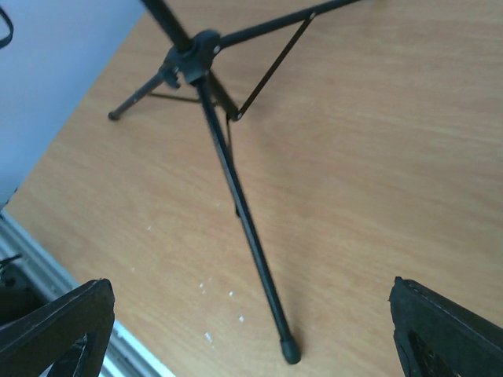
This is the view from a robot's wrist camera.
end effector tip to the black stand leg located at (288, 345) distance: 25 cm
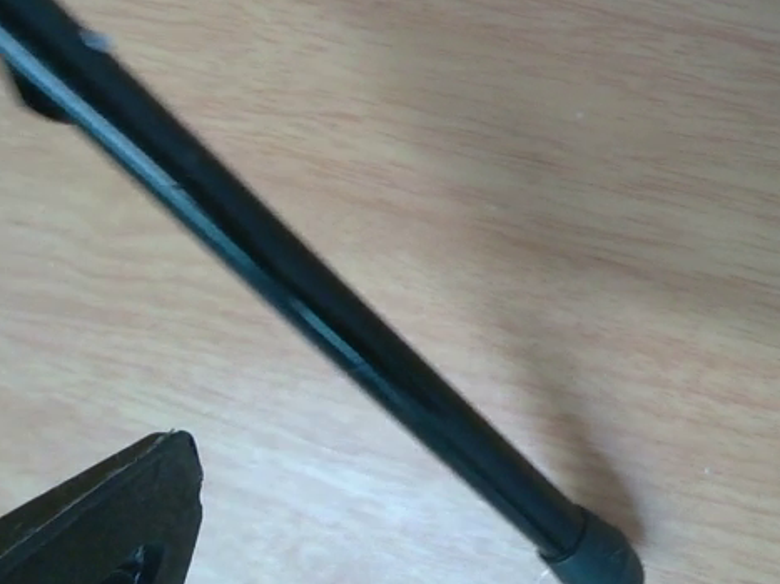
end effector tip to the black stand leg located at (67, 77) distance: 9 cm
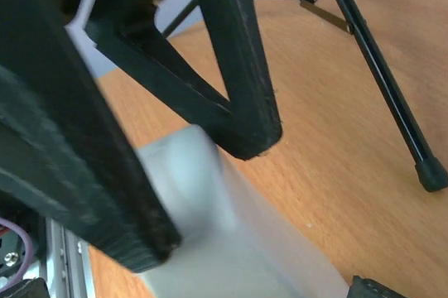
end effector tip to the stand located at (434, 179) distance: 23 cm
